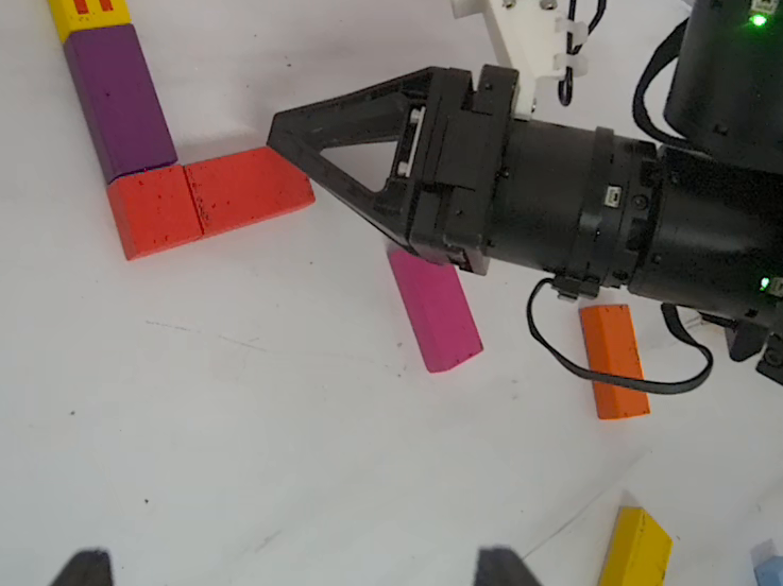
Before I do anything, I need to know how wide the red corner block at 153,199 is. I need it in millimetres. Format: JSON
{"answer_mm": 33}
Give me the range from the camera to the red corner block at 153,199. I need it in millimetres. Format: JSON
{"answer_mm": 289}
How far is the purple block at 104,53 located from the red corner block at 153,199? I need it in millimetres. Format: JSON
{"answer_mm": 61}
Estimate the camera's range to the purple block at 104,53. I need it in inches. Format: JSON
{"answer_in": 11.6}
